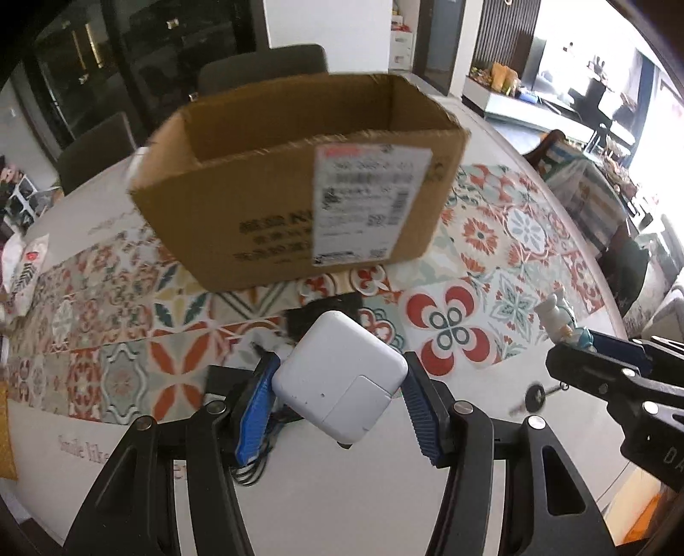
### Could you tell me the width of the white charger block? (Unit: centimetres) Write numbers in words.
four centimetres

### Between the patterned mat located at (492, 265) and the white charger block located at (340, 381), what's the distance? (Unit: centimetres) Write numbers in words.
twenty-six centimetres

### Need to know the nearer one: the white charger block or the patterned mat.
the white charger block

